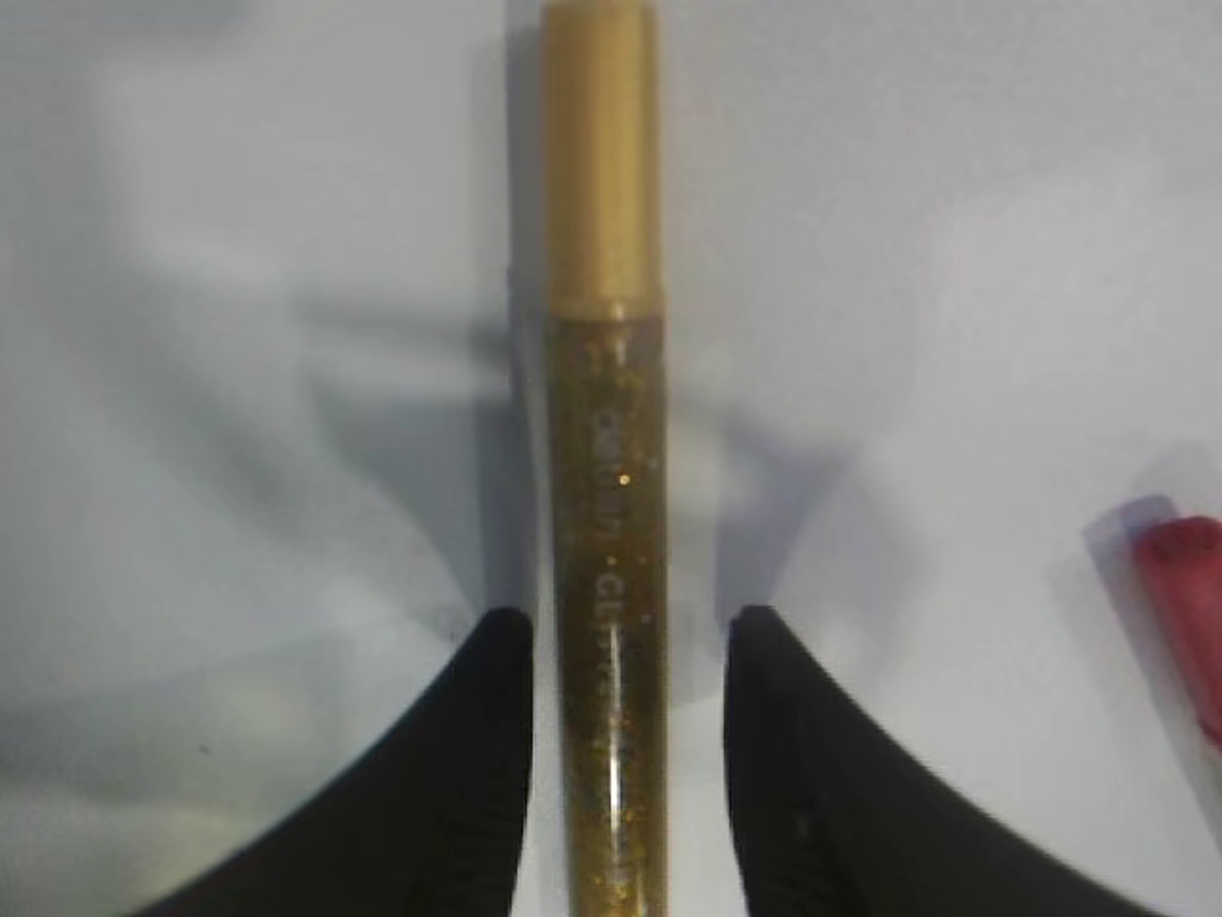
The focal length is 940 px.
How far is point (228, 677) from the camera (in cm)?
12.6
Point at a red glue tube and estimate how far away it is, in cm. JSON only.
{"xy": [1177, 554], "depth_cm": 12.1}
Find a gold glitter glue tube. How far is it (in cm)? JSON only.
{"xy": [600, 42], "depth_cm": 9.6}
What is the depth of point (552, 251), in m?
0.104
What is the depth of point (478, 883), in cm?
8.3
